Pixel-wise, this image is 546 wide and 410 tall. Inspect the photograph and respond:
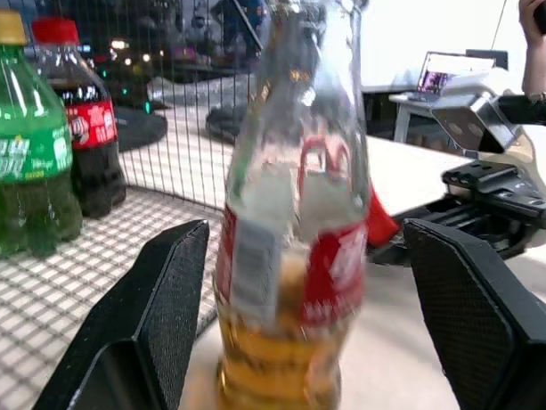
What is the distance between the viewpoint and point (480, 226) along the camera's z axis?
208 millimetres

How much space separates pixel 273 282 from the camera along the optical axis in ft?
0.34

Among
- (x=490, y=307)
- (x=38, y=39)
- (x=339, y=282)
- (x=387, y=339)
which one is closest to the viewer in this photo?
(x=490, y=307)

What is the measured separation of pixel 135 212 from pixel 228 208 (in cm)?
24.8

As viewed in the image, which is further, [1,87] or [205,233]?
[1,87]

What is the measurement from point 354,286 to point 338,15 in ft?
0.27

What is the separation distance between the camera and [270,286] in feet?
0.34

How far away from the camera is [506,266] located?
0.226 feet

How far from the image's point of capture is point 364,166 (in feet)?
0.35

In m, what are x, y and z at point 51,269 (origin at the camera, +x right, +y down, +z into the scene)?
(-0.153, 0.045, 0.241)

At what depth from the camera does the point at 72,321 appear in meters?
0.20

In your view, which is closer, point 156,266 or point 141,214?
point 156,266

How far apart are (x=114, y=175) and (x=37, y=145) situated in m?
0.09

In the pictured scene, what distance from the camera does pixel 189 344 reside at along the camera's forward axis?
0.281 feet

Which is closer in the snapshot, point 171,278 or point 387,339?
point 171,278

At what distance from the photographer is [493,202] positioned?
203 mm

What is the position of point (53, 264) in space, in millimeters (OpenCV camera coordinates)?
(-155, 42, 247)

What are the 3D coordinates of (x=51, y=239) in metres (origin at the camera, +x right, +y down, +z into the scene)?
(-0.162, 0.025, 0.255)

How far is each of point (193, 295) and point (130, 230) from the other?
0.23 meters

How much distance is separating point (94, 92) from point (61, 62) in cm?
2.9

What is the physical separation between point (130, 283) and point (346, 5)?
9.2 centimetres

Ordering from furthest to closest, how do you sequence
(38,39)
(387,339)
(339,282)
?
(38,39) > (387,339) > (339,282)

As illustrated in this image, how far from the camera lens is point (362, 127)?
10.9 cm
